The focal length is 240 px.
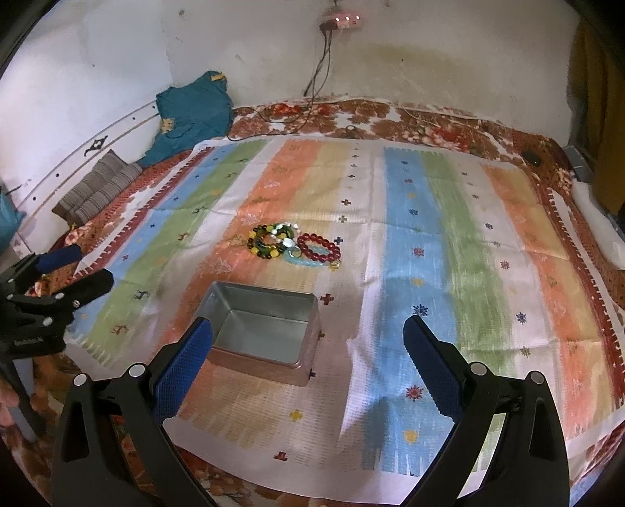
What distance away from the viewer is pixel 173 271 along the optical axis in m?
0.39

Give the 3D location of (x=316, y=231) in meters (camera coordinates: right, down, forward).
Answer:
(0.009, -0.044, 0.439)

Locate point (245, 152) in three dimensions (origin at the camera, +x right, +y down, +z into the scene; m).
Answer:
(-0.214, -0.334, 0.711)

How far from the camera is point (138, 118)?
0.82 metres

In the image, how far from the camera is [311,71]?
826 millimetres

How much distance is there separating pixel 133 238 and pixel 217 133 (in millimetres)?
599

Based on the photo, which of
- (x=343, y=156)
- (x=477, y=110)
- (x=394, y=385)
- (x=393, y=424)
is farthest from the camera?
(x=477, y=110)

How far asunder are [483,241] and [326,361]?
0.38 metres

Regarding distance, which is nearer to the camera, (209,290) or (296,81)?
(209,290)

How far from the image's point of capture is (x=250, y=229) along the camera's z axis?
46.1 cm

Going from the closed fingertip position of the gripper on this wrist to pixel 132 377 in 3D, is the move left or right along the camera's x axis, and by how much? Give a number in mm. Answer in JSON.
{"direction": "left", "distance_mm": 63}

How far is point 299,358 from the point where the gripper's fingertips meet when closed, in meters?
0.11

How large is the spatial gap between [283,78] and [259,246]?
92.0 cm

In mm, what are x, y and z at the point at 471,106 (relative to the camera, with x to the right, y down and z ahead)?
(686, -641, 710)

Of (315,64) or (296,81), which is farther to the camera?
(296,81)

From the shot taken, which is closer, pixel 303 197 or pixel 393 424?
pixel 393 424

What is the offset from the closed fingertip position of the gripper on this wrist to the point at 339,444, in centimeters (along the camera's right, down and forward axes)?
(2.8, 16.5, 6.7)

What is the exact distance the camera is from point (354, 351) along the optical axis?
0.28 m

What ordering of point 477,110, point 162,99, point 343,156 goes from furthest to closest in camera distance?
point 162,99
point 477,110
point 343,156

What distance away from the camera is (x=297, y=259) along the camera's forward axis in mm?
399

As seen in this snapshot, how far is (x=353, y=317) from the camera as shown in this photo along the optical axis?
1.034 feet

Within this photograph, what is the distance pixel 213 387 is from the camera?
251 mm

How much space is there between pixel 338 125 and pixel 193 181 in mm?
549

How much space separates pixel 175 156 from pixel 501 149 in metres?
1.28

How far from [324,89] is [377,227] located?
82.6cm

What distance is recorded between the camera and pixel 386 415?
8.68 inches

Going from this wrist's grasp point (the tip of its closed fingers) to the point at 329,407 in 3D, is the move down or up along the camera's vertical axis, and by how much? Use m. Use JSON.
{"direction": "down", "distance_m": 0.135}
